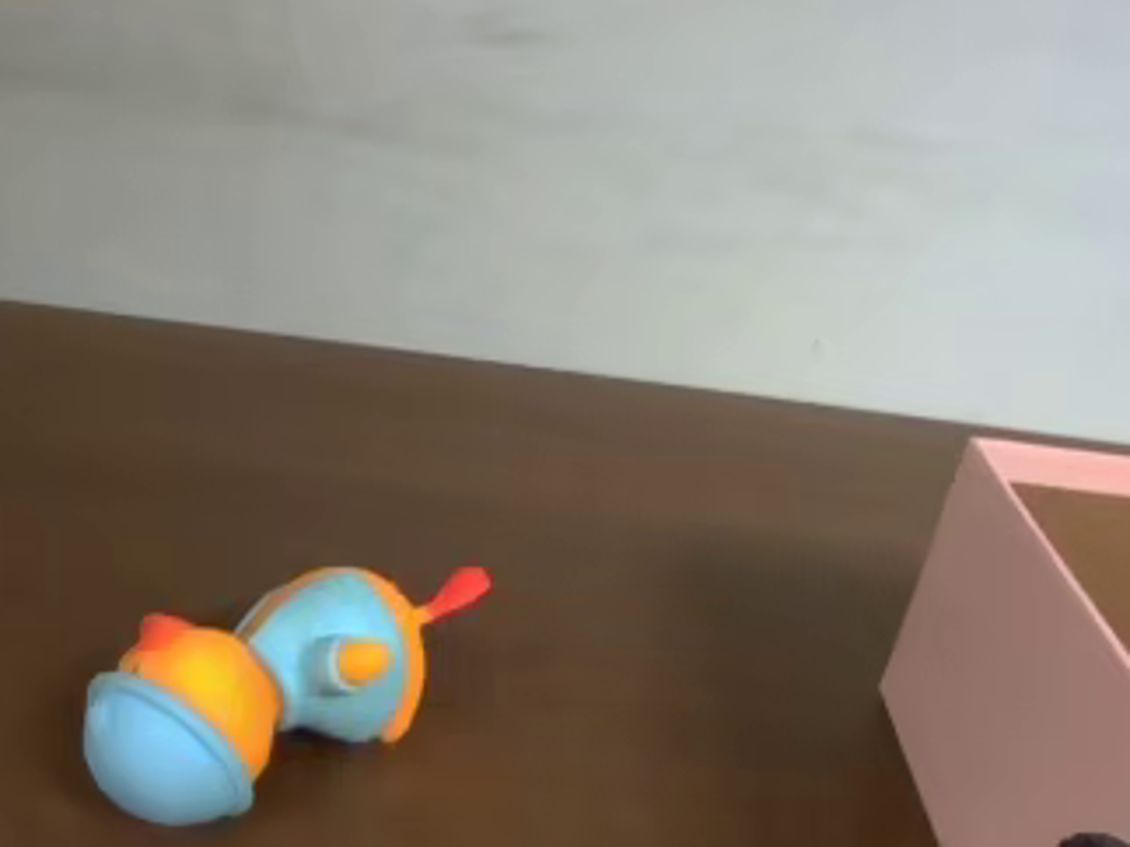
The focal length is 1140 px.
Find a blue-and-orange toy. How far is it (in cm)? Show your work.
Pixel: (316, 670)
Edge pixels: (86, 744), (420, 652)
Size in the image = √((420 - 86)² + (744 - 652)²) = 346 px
Actual size ≈ 9.7 cm
Depth = focal length · actual size / size in the image = 1140 · 9.7 / 346 = 32.0 cm
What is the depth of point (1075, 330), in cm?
60.3
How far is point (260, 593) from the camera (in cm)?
42.2
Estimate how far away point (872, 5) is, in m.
0.533
